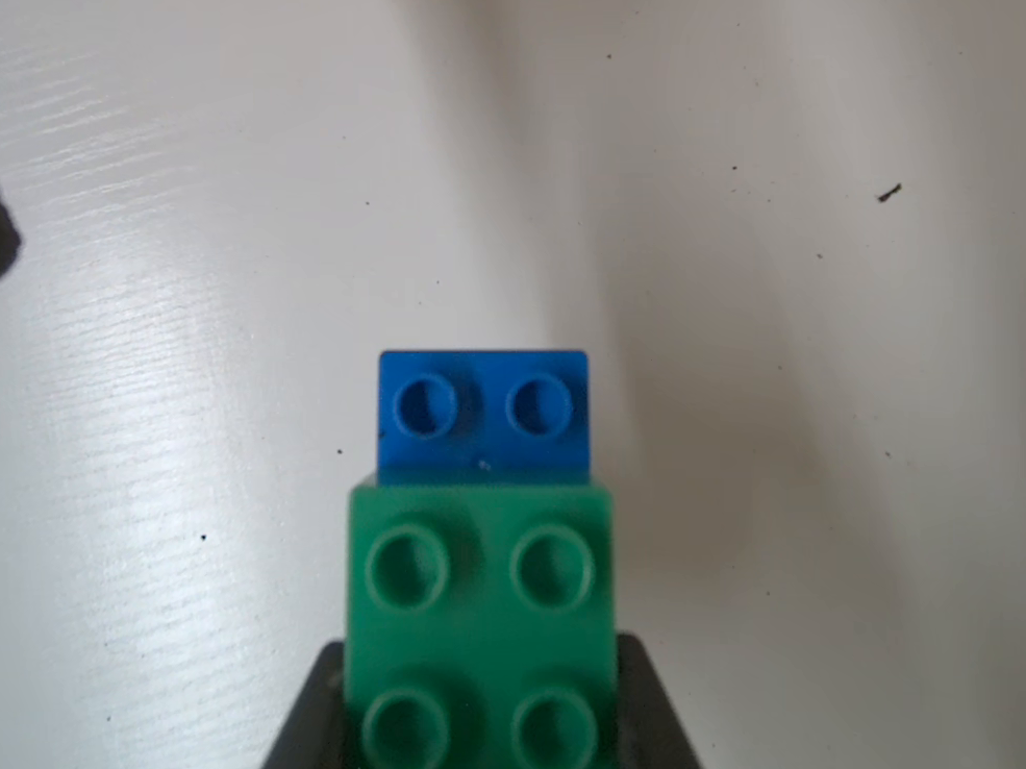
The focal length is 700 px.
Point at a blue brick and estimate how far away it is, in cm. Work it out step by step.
Position in the image: (491, 414)
Edges: (378, 415), (587, 415)
Size in the image = 587 − 378 = 209 px
Real size ≈ 2.7 cm
Depth = focal length × real size ÷ size in the image = 700 × 2.7 ÷ 209 = 9.0 cm
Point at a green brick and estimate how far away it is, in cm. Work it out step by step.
Position in the image: (477, 661)
Edges: (346, 703), (614, 703)
Size in the image = 614 − 346 = 268 px
Real size ≈ 2.9 cm
Depth = focal length × real size ÷ size in the image = 700 × 2.9 ÷ 268 = 7.6 cm
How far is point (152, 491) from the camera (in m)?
0.196
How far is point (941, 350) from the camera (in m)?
0.192
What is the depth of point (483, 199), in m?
0.200
